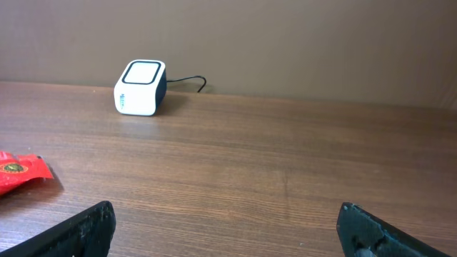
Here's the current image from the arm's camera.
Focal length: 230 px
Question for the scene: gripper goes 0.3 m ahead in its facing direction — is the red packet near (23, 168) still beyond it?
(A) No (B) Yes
(A) No
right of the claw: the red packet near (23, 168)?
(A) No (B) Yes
(A) No
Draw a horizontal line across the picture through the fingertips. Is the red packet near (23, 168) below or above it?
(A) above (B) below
(A) above
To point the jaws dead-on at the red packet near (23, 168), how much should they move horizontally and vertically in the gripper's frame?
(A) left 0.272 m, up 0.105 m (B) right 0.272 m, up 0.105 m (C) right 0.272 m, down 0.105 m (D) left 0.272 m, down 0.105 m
(D) left 0.272 m, down 0.105 m
